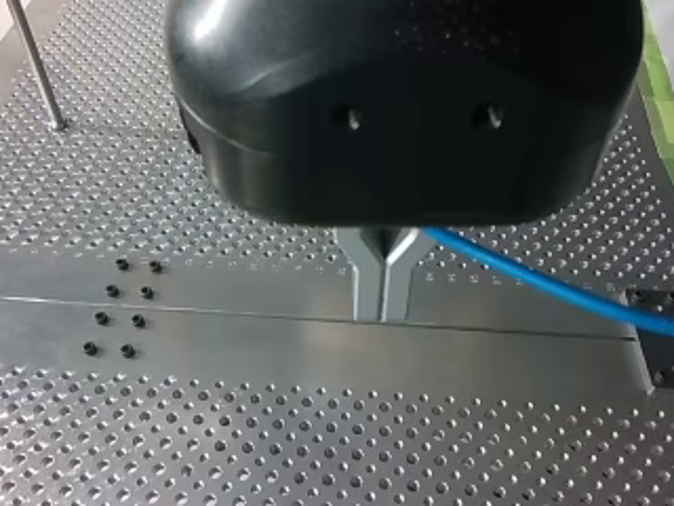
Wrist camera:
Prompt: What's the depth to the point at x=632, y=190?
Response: 25.9 in

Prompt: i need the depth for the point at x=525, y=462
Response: 18.2 in

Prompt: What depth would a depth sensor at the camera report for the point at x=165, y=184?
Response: 25.6 in

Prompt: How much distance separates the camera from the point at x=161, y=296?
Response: 21.8 in

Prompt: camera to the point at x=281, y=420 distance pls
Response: 18.9 in

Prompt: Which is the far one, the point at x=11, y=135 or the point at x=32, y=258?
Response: the point at x=11, y=135

